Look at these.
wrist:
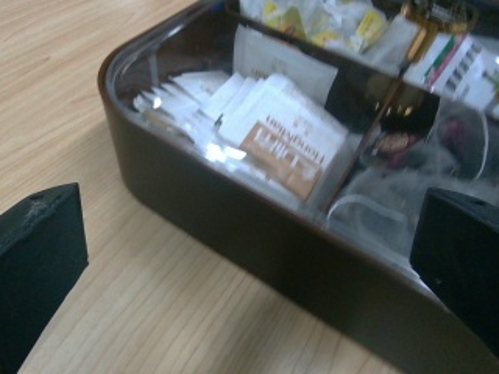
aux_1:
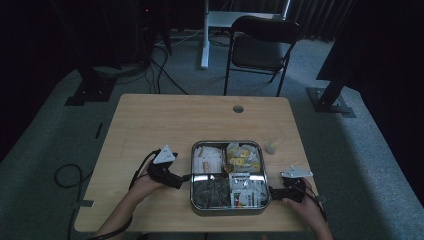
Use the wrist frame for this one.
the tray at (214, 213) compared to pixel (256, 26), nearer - The tray at (214, 213)
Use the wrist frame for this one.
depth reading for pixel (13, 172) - 186 millimeters
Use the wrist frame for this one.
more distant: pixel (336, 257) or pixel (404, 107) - Pixel (404, 107)
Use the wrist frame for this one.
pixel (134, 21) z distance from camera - 304 millimeters
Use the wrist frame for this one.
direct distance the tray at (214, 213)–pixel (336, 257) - 55 millimeters
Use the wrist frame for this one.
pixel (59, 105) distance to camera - 225 millimeters
